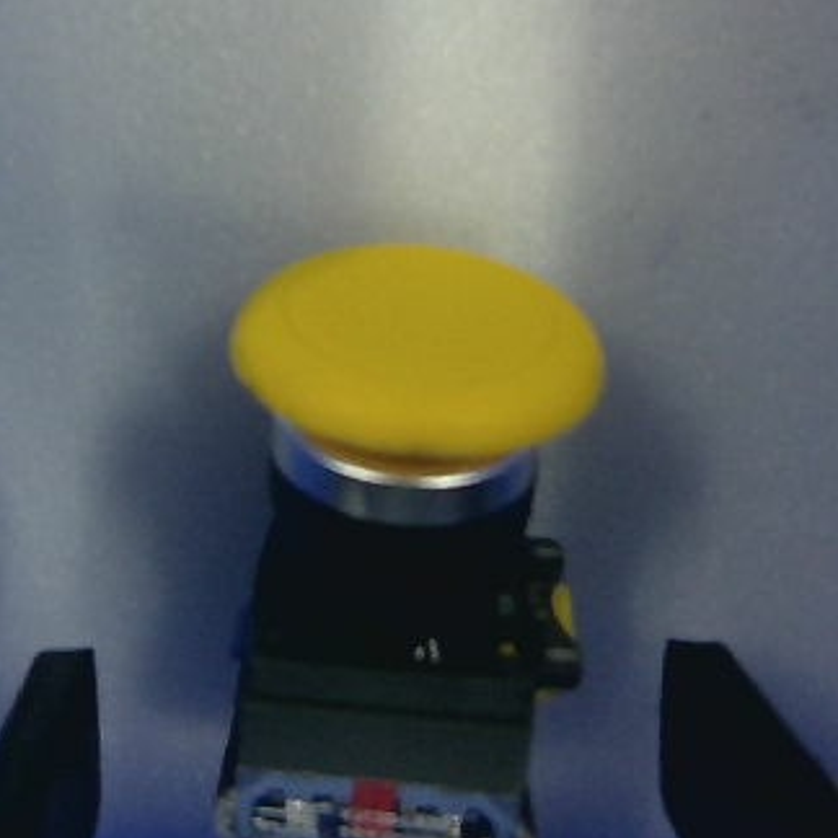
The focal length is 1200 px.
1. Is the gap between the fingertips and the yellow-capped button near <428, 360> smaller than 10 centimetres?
Yep.
